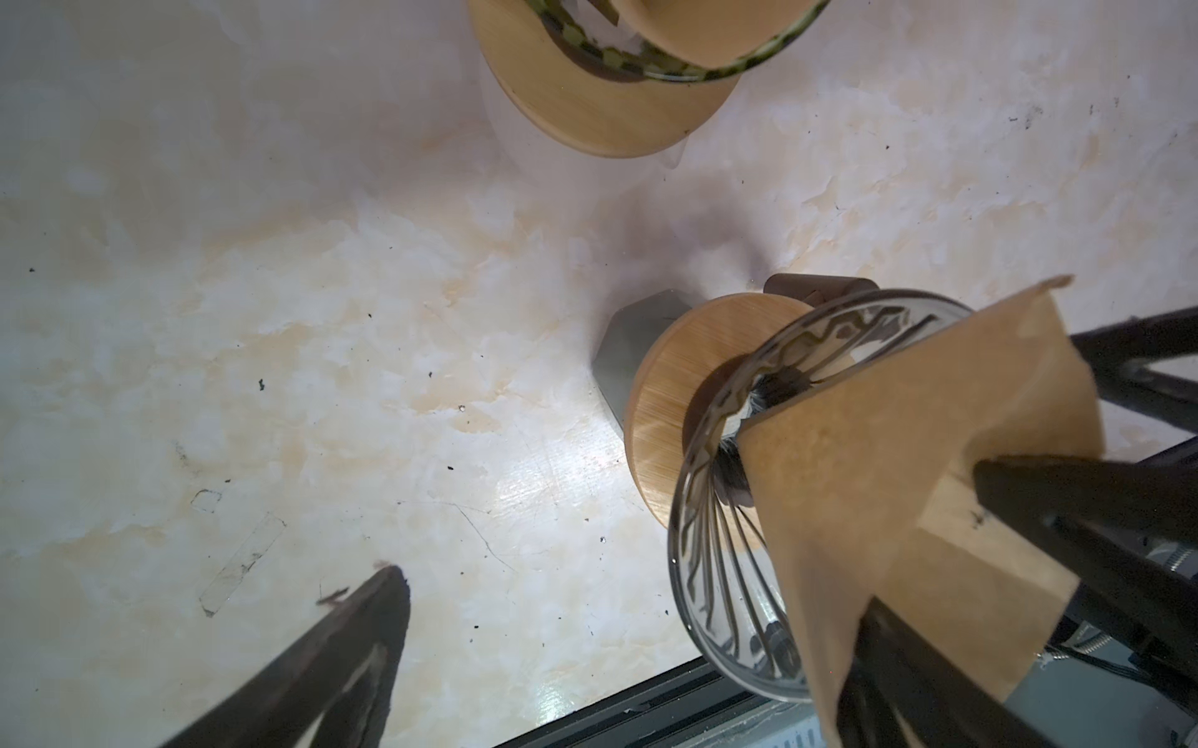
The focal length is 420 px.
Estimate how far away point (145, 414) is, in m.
0.217
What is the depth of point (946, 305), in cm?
10.3
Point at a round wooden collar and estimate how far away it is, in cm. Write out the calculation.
Location: (696, 354)
Opposite edges: (632, 476), (754, 293)
Size in the image = √((754 - 632)² + (476 - 293)²) = 220 px
Physical size ≈ 7.9 cm
Depth = focal length · physical size / size in the image = 420 · 7.9 / 220 = 15.1 cm
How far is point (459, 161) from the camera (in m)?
0.223
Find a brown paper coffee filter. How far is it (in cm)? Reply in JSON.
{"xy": [1012, 380], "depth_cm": 8.5}
